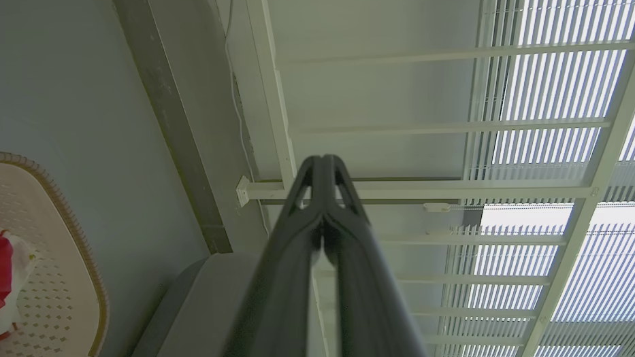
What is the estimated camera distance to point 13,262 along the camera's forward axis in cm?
38.2

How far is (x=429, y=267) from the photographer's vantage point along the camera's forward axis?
1.244m

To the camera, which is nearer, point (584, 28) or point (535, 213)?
point (584, 28)

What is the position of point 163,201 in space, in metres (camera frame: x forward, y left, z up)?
(0.772, 0.360, -0.054)

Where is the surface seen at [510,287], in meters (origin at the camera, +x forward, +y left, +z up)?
(1.215, -0.682, -0.385)

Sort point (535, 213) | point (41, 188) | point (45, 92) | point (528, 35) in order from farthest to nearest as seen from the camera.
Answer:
point (535, 213)
point (528, 35)
point (45, 92)
point (41, 188)

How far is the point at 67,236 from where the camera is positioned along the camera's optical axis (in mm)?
385

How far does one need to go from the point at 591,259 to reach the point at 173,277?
1370mm

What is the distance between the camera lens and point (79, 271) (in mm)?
410

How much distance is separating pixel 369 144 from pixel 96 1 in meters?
0.835

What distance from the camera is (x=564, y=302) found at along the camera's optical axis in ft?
4.347

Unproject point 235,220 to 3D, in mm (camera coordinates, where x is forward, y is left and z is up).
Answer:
(993, 245, -124)

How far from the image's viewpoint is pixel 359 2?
87.6 cm

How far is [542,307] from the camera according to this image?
3.914 feet

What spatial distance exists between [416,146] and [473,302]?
65.2 centimetres

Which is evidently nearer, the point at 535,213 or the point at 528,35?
the point at 528,35

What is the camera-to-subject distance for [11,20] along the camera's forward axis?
1.355ft

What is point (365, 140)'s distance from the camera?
1114 millimetres

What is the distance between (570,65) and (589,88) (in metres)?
0.081

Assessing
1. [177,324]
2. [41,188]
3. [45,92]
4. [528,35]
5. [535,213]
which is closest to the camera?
[41,188]

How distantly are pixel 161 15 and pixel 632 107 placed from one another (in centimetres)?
107.3

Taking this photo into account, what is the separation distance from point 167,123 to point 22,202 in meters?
0.415
